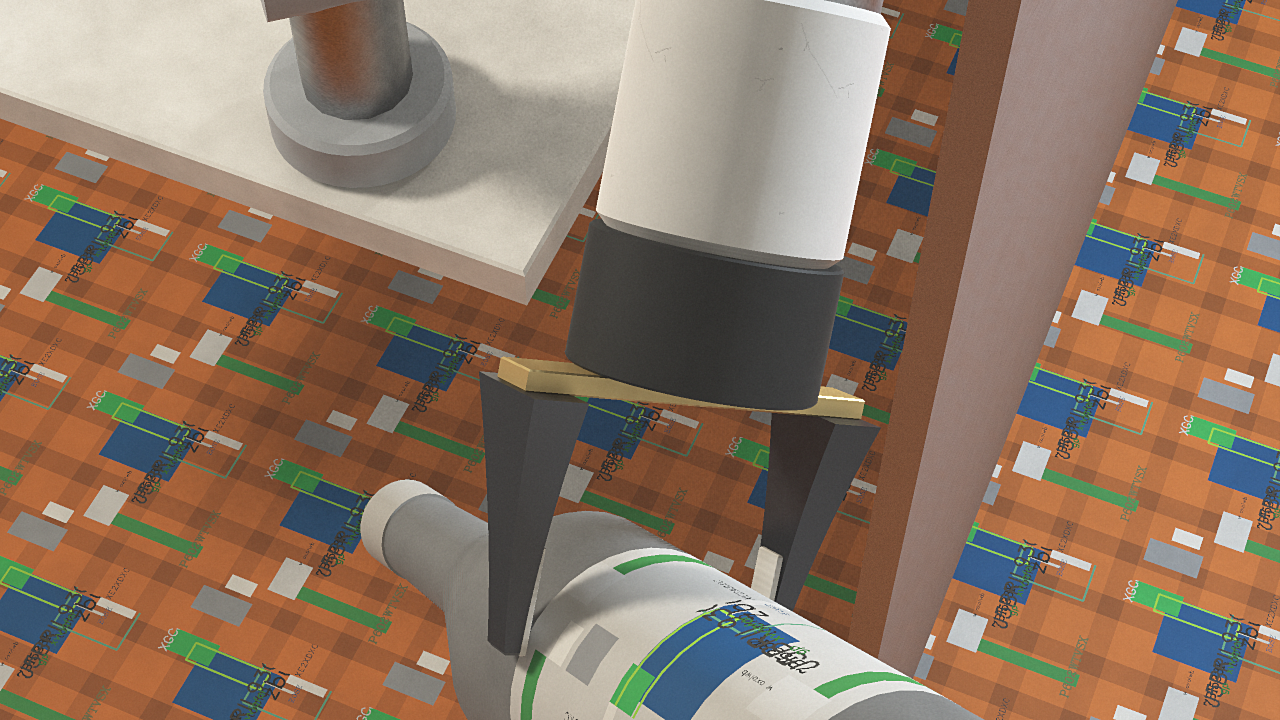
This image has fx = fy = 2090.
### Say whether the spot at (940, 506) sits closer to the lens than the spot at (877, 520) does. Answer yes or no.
no

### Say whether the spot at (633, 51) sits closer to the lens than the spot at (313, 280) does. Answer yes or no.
yes

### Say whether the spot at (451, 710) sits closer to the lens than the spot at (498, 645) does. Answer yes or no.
no

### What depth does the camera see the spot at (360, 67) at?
~108.6cm

